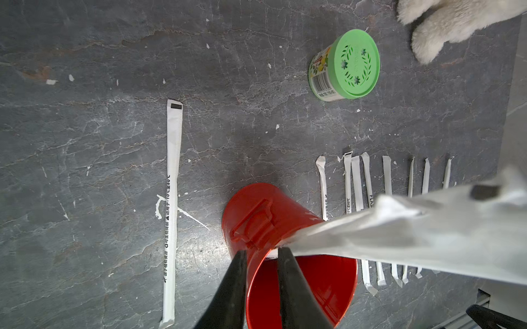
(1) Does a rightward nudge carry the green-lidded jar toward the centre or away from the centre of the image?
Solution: Away from the centre
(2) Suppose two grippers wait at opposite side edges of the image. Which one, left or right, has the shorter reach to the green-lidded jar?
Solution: Right
